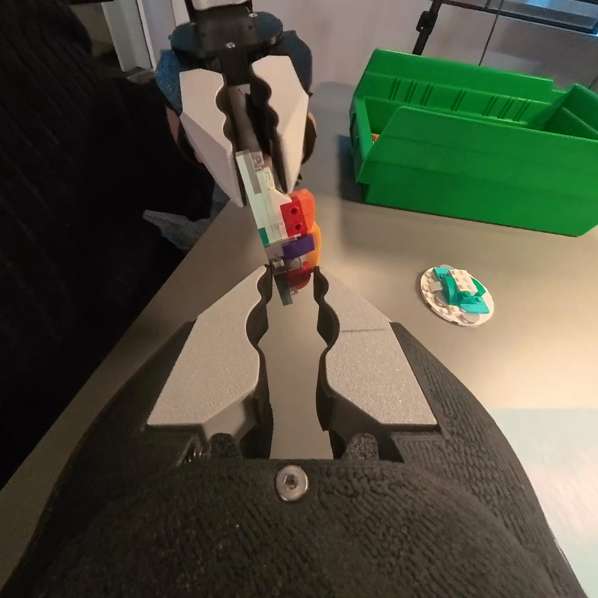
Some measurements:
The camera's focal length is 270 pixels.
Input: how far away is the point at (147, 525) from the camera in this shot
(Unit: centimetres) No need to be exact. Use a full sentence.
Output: The distance between the lens and the point at (147, 525) is 5 cm.
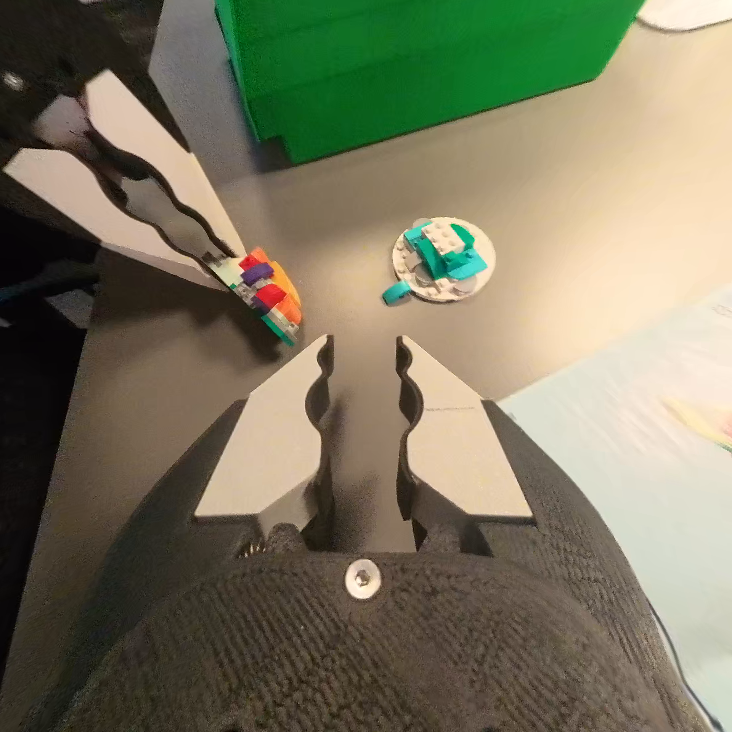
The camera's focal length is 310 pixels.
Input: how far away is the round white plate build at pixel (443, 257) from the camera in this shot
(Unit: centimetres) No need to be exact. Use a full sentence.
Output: The distance between the lens and the round white plate build at pixel (443, 257) is 18 cm.
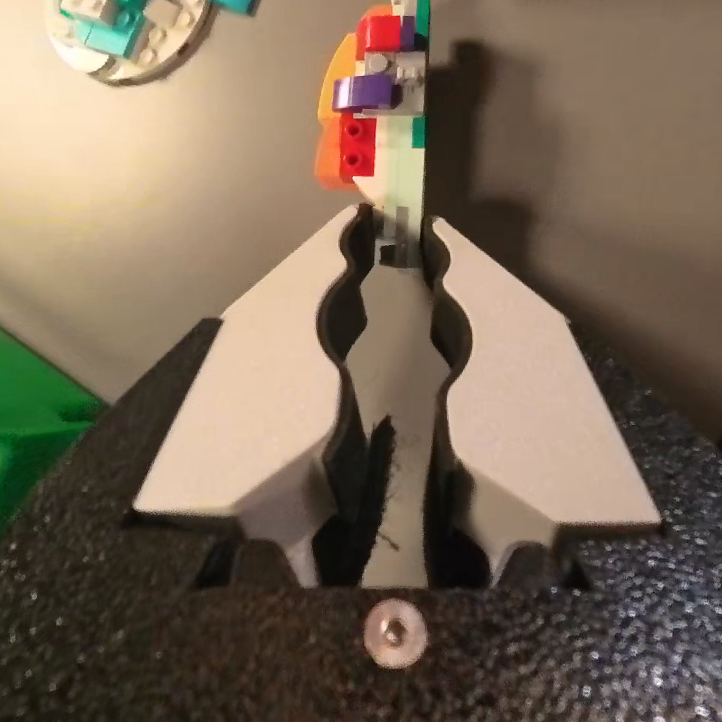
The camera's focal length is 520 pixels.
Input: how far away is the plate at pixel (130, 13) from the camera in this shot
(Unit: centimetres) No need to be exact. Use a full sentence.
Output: The distance between the lens and the plate at pixel (130, 13) is 16 cm.
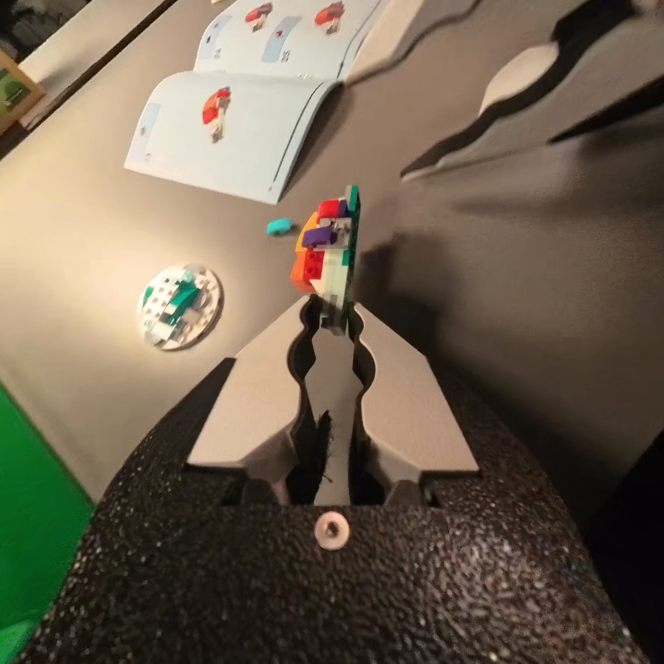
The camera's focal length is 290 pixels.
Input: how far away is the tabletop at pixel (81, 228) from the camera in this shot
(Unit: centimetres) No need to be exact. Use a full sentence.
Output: The distance between the lens and the tabletop at pixel (81, 228) is 25 cm.
